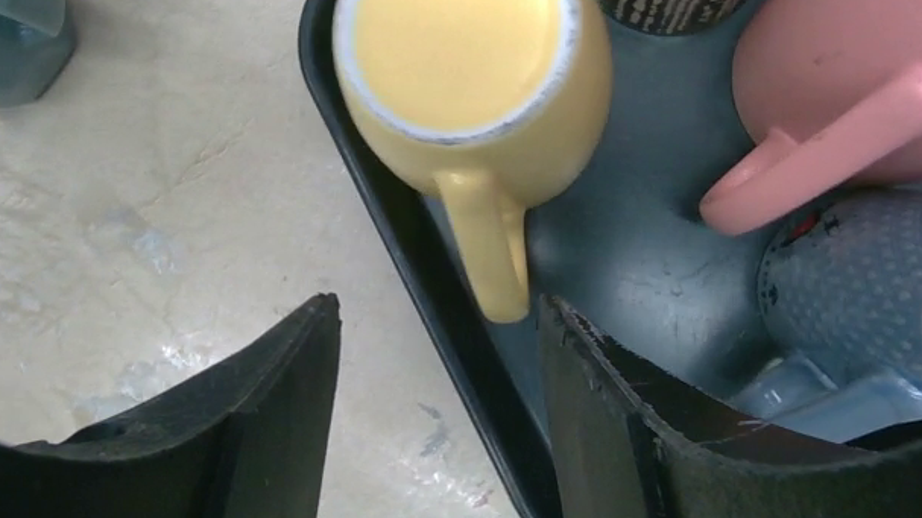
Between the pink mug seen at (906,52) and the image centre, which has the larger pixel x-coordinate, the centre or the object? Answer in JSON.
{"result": "the object"}
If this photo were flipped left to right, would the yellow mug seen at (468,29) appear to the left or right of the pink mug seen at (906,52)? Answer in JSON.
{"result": "right"}
